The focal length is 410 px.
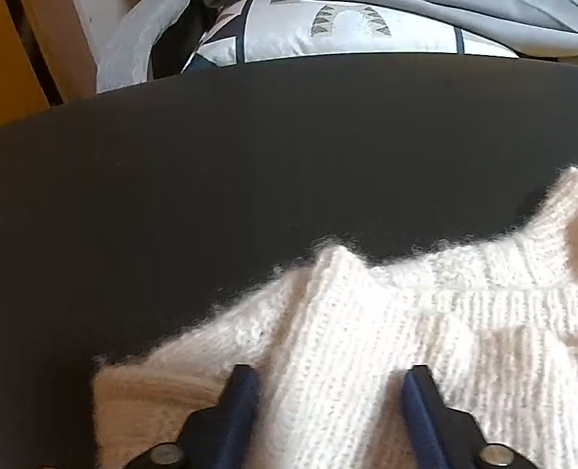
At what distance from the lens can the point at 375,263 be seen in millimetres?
175

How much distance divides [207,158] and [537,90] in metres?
0.240

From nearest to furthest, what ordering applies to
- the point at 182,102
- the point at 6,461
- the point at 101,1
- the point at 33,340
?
the point at 6,461 → the point at 33,340 → the point at 182,102 → the point at 101,1

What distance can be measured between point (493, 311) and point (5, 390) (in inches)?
8.52

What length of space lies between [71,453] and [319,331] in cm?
11.9

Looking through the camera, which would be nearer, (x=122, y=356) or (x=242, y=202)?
(x=122, y=356)

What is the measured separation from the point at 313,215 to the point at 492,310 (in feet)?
0.324

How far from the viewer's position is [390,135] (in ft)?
0.760

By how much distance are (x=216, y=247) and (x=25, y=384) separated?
117 millimetres

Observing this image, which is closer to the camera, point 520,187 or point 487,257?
point 487,257

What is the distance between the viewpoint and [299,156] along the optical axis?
0.228 metres

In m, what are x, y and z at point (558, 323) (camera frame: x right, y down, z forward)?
(0.090, 0.029, 0.116)

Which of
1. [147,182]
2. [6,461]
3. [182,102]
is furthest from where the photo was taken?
[182,102]

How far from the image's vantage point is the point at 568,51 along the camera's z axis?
0.505 meters

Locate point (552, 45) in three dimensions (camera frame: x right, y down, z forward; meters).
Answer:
(0.407, -0.311, 0.510)

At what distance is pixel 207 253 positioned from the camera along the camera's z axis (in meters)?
0.192

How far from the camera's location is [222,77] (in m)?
0.302

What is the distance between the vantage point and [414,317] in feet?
0.408

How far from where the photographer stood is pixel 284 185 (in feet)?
0.703

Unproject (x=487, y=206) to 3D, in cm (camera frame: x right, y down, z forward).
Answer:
(9.7, -1.5, 18.8)

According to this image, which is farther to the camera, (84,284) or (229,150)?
(229,150)

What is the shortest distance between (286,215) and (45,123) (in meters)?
0.259

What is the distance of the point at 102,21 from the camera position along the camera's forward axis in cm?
110.5
